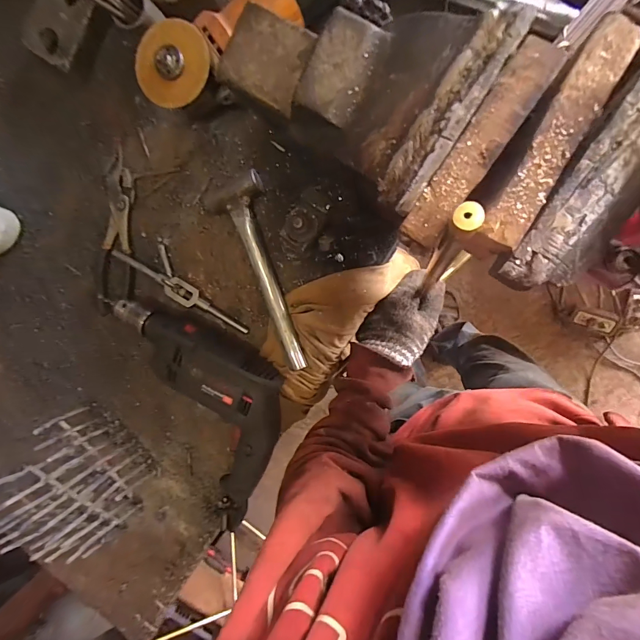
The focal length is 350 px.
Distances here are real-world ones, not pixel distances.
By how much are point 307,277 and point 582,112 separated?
1.000ft

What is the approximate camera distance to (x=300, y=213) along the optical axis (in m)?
0.366

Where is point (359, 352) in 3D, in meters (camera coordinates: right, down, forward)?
(0.049, 0.040, 0.432)

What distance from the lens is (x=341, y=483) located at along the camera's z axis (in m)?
0.339

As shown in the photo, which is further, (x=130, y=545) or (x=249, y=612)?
(x=130, y=545)

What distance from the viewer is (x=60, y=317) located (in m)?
0.503

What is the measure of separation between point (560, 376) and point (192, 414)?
121.0cm

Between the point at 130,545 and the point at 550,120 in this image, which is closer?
the point at 550,120

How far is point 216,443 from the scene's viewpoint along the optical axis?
0.487m

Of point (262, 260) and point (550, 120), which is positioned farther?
point (262, 260)

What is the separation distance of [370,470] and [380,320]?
0.175 metres

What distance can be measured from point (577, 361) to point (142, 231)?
4.320 ft

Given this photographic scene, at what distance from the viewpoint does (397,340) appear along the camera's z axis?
1.397 ft

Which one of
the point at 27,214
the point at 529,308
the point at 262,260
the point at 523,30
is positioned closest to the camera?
the point at 523,30

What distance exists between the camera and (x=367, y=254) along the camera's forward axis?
40.0cm

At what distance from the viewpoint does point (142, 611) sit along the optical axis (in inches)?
20.74

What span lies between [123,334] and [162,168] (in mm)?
236

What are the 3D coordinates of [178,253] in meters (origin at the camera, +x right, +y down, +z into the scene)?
(-0.190, -0.089, 0.470)

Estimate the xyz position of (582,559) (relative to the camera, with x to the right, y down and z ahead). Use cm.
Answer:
(12.8, 11.7, 17.0)

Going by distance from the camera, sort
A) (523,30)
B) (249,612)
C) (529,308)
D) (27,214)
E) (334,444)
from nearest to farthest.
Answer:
(523,30) < (249,612) < (334,444) < (27,214) < (529,308)

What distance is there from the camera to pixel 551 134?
19.2 cm

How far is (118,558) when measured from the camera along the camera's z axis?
20.53 inches

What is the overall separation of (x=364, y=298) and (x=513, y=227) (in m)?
0.218
